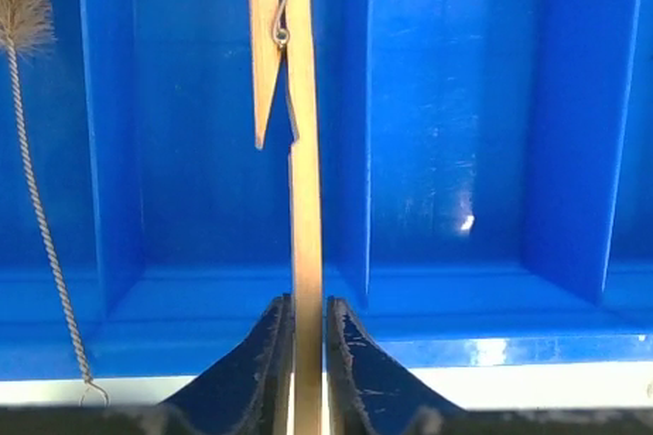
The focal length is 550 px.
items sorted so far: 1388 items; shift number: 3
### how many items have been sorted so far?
1388 items have been sorted so far.

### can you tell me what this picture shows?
a gripper is holding a long wooden clothespin-like tool over a blue divided tray, with a twisted-wire brush off to the left.

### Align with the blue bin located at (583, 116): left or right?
Right

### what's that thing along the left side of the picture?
it's a thin brush with a twisted wire handle and bristles at the top.

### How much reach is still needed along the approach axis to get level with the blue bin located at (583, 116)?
About 3.1in

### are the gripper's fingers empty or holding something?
holding something

